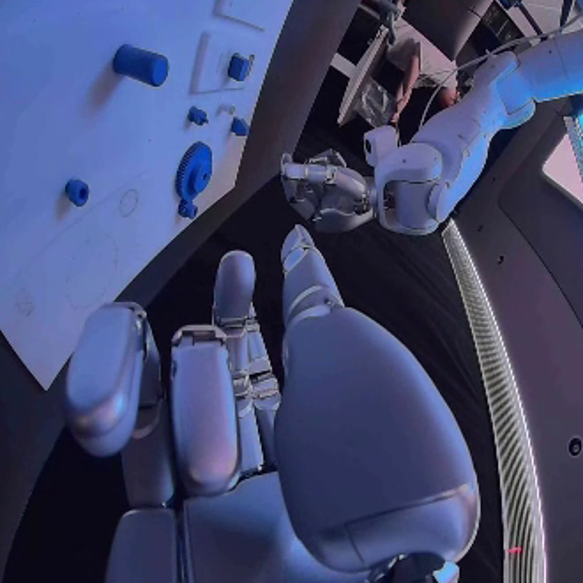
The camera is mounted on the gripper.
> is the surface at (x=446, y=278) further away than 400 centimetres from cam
no
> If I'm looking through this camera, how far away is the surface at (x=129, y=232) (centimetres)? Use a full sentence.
The surface at (x=129, y=232) appears at a camera distance of 22 centimetres.
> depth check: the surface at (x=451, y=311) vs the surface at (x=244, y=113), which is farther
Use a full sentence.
In this photo, of the surface at (x=451, y=311) and the surface at (x=244, y=113), the more distant one is the surface at (x=451, y=311).
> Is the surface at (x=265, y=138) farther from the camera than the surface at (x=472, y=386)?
no
